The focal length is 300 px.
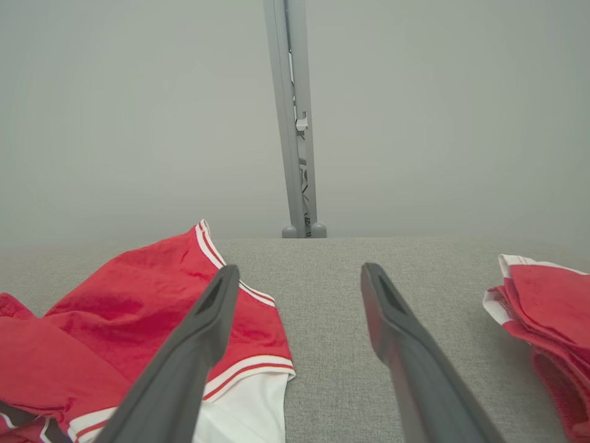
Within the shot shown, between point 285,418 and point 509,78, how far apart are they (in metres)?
0.684

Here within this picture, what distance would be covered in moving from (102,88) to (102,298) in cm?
60.6

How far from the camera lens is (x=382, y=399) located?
21.2cm

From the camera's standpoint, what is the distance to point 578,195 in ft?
2.118

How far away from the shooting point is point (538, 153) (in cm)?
62.3

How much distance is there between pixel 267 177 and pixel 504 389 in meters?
0.599

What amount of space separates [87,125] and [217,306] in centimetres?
81.4

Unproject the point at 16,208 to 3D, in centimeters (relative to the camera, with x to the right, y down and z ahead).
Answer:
(-78.5, -3.8, 83.8)

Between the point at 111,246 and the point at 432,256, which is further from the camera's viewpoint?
the point at 111,246

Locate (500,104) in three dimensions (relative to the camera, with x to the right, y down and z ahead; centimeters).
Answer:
(39.6, -22.6, 59.5)

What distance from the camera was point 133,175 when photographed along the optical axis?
754mm

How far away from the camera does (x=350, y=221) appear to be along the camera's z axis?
0.753 meters

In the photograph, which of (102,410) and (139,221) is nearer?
(102,410)

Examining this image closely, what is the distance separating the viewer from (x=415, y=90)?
607 millimetres

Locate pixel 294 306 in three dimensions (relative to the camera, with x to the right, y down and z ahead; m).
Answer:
(-0.001, 0.088, 0.309)

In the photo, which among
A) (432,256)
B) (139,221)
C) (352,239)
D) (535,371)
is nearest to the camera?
(535,371)

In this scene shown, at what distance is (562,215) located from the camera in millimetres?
671

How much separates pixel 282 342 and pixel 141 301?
122mm

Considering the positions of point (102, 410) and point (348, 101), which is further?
point (348, 101)

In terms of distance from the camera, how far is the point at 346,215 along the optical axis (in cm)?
74.7

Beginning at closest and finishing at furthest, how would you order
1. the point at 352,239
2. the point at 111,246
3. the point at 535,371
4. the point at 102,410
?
1. the point at 102,410
2. the point at 535,371
3. the point at 352,239
4. the point at 111,246

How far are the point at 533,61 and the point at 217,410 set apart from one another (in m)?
0.735

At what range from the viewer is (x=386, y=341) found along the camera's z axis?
7.8 cm
